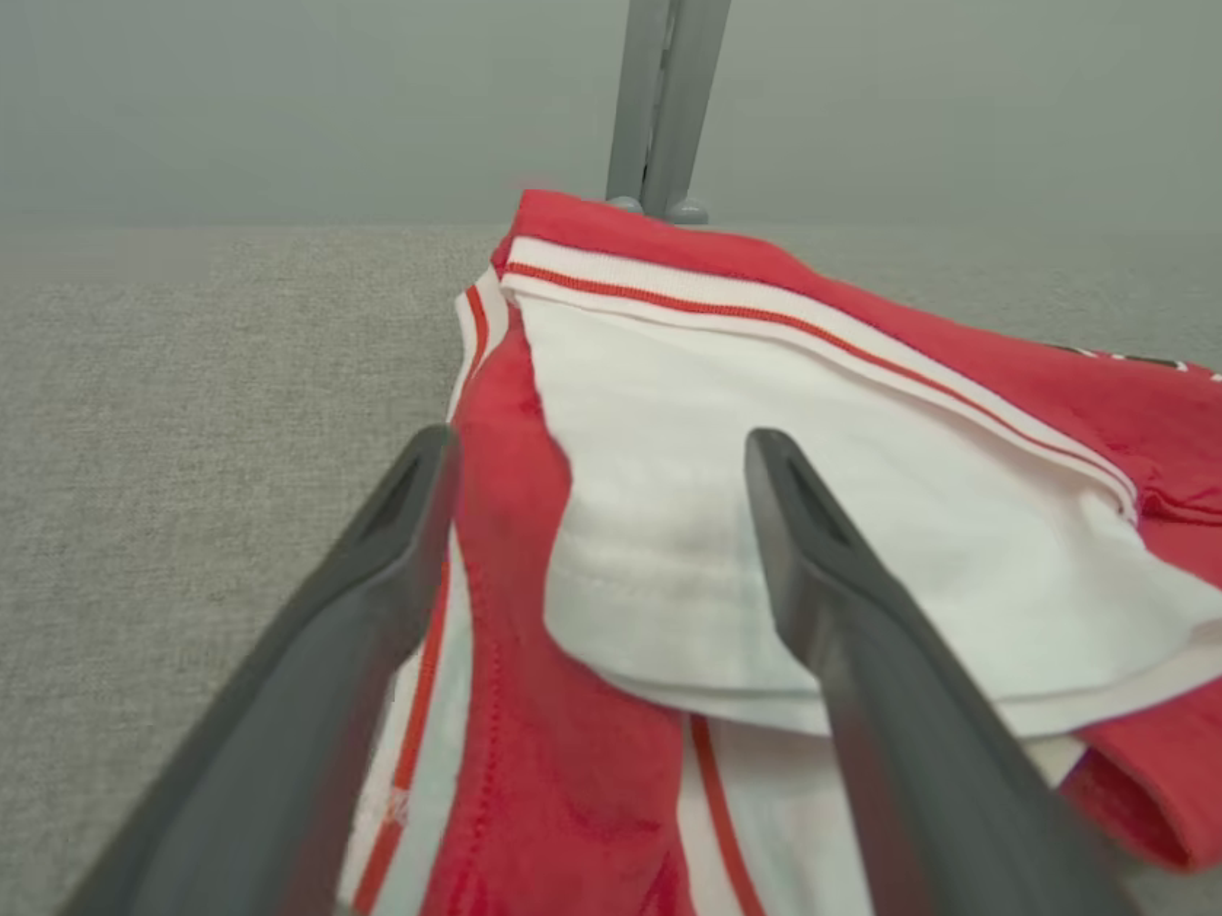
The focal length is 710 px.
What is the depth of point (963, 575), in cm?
13.9
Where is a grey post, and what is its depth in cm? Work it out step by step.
Location: (670, 54)
Opposite edges: (623, 53), (715, 66)
Size in the image = √((715 - 623)² + (66 - 53)²) = 93 px
True size ≈ 7.4 cm
Depth = focal length · true size / size in the image = 710 · 7.4 / 93 = 56.5 cm
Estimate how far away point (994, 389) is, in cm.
18.7
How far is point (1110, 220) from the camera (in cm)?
72.6
